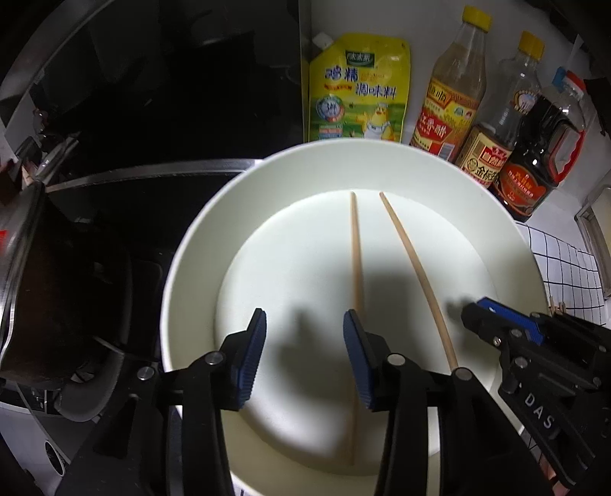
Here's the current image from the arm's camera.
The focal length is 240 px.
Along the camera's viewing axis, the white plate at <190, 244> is 14.3 cm out.
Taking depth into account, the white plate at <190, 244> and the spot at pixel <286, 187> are 9.9 cm apart.
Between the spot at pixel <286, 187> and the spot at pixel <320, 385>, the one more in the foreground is the spot at pixel <320, 385>.
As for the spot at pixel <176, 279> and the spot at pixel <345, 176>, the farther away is the spot at pixel <345, 176>.
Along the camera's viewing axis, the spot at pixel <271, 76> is 18.1 cm out.
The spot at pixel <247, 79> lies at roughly 18.4 cm from the camera.
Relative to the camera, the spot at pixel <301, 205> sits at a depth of 22.1 cm.
